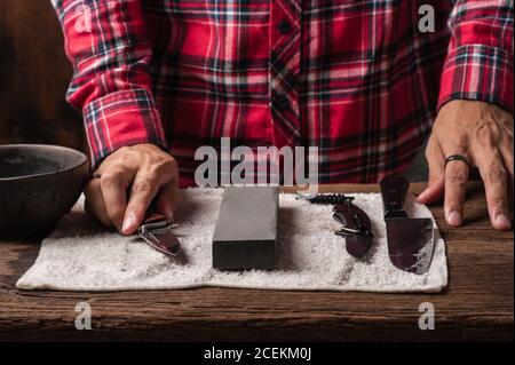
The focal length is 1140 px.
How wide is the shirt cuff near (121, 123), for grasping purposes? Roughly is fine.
0.1 meters
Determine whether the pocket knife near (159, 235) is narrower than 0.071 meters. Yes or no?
Yes
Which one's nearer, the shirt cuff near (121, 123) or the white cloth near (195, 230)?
The white cloth
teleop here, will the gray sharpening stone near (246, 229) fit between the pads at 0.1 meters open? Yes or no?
Yes
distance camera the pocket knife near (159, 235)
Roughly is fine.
1.2 meters
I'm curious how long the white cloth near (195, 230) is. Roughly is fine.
0.4 meters
